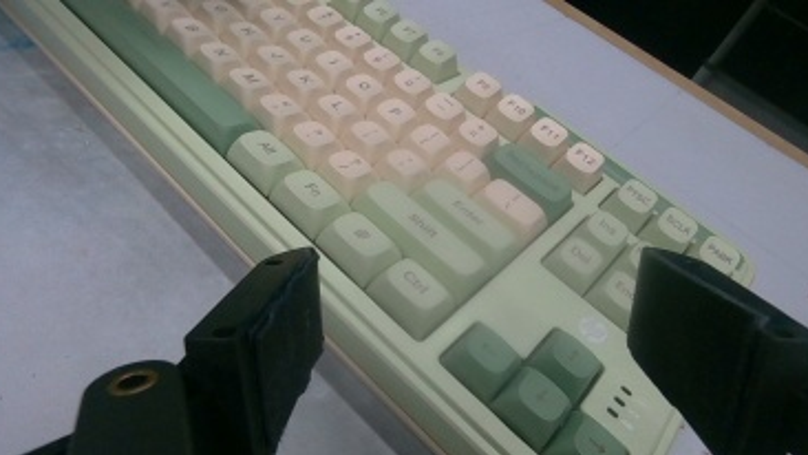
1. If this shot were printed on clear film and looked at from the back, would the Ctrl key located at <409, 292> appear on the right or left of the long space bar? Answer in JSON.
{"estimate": "left"}
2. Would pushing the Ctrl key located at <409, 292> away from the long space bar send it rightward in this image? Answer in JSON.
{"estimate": "yes"}
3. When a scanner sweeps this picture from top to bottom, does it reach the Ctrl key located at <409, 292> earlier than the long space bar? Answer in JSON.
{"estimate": "no"}
